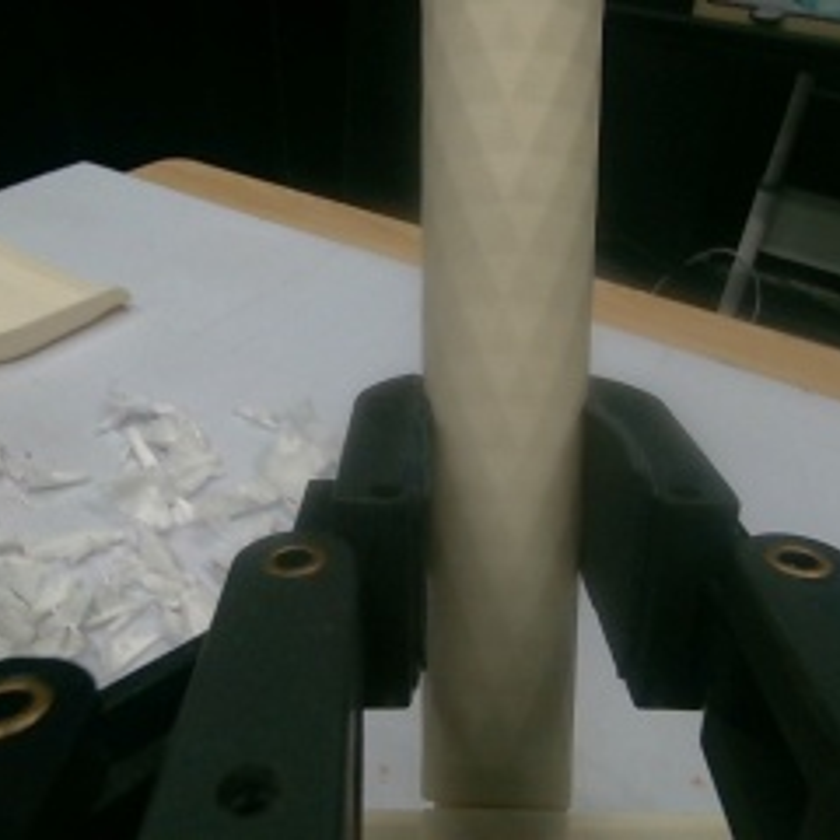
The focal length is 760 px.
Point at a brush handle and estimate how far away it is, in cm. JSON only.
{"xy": [509, 351], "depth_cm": 9.1}
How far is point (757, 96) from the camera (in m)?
1.48
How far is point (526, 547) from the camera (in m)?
0.09
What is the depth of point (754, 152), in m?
1.53
